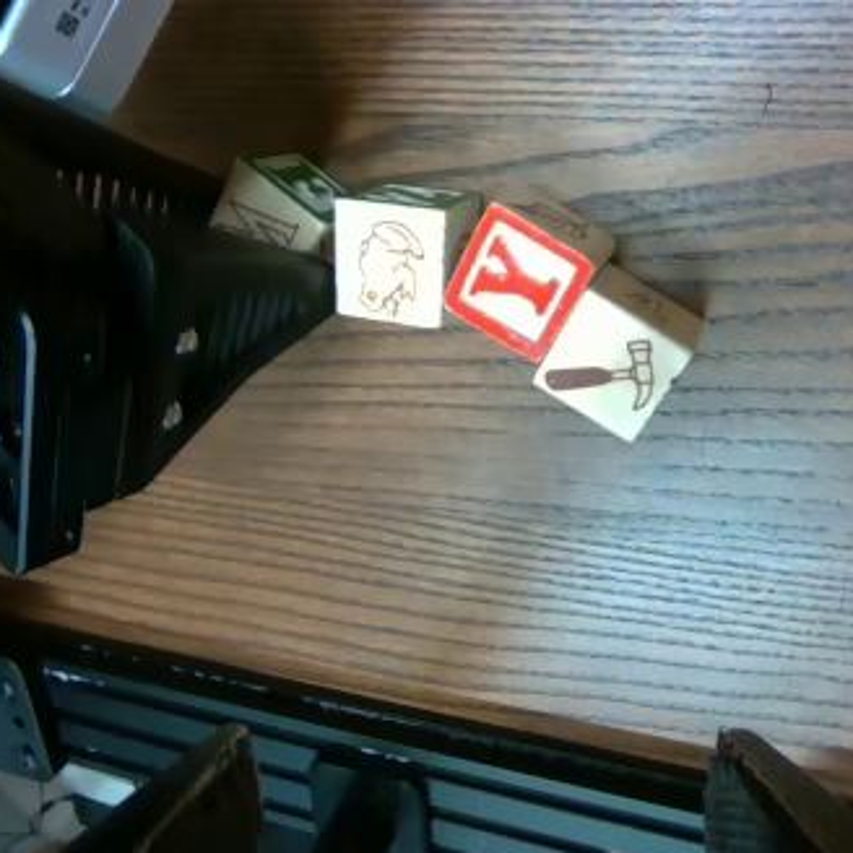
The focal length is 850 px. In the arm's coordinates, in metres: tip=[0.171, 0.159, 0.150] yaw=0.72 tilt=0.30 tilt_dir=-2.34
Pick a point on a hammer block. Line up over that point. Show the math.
Hammer block: at (628, 341)
Spot straight below the gripper: (637, 384)
Error right in the picture ≈ -0.004 m
Error up in the picture ≈ 0.011 m
Picture right, in the arm's axes = (cos(yaw), sin(yaw)) = (cos(0.72), sin(0.72)) = (0.752, 0.659)
Picture up, in the arm's axes = (-sin(yaw), cos(yaw)) = (-0.659, 0.752)
Move = error right · picture right + error up · picture up = -0.004 · (0.752, 0.659) + 0.011 · (-0.659, 0.752) = (-0.010, 0.006) m
New position = tip + move = (0.171, 0.159) + (-0.010, 0.006) = (0.161, 0.165) m
Length of the move = √((-0.010)² + 0.006²) = 0.012 m
Lined up before moving (within 0.02 m)? 0.012 < 0.02, so yes
